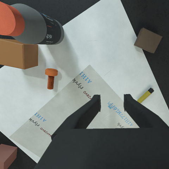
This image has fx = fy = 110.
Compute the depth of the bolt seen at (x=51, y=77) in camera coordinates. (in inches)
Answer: 9.6
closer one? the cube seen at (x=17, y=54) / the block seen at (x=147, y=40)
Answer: block
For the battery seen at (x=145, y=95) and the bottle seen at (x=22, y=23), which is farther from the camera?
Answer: battery
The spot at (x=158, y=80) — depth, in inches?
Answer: 8.4
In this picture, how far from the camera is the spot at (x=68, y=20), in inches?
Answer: 8.5
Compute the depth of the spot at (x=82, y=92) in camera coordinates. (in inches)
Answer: 10.2
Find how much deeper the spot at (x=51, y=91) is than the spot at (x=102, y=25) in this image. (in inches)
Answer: 2.7
